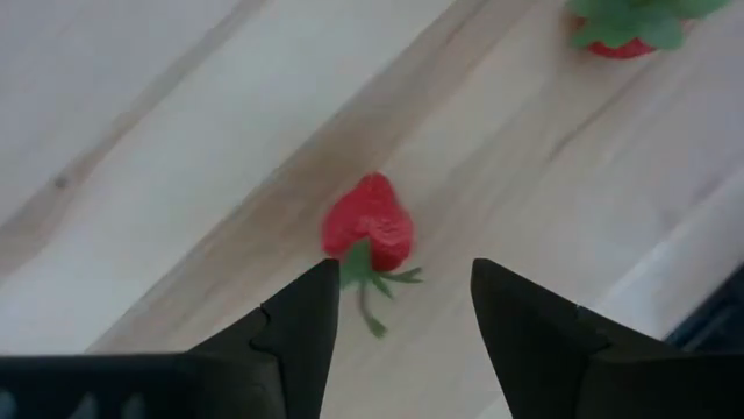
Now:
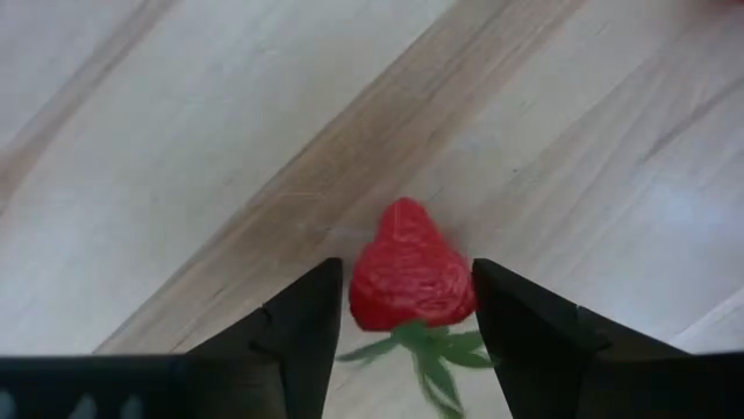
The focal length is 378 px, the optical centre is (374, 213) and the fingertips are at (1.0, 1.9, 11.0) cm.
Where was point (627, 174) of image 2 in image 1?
[534, 170]
